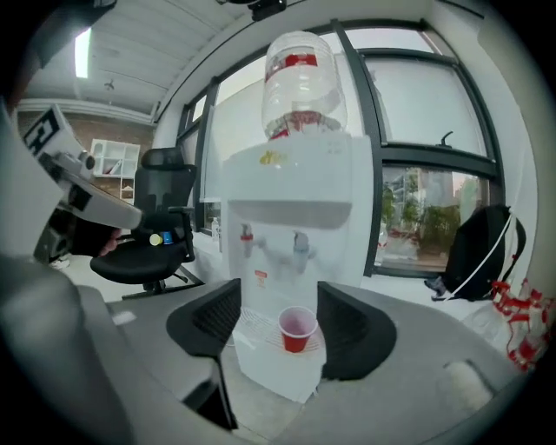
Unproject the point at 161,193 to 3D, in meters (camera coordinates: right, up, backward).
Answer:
(-0.818, 0.195, -0.737)

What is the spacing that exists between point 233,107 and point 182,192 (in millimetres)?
1064

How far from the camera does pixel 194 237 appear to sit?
3.901ft

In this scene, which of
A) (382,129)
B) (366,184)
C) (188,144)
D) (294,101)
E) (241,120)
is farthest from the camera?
(188,144)

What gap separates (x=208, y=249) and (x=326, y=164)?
98.9cm

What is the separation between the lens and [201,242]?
107.3cm

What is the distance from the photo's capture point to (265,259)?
27.2 centimetres

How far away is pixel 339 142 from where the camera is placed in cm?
15.8

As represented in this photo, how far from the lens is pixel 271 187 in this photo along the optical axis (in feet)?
0.70

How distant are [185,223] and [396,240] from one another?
1.14m

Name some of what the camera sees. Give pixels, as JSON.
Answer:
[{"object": "cup", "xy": [297, 328]}]

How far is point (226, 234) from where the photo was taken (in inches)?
11.16

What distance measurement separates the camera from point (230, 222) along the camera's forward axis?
28.2cm

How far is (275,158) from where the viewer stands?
0.671ft

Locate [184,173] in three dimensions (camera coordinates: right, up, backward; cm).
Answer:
(-67.6, 34.7, -81.1)

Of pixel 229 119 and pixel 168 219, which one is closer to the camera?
pixel 168 219

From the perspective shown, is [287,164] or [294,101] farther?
[294,101]

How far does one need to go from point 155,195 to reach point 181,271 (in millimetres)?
722
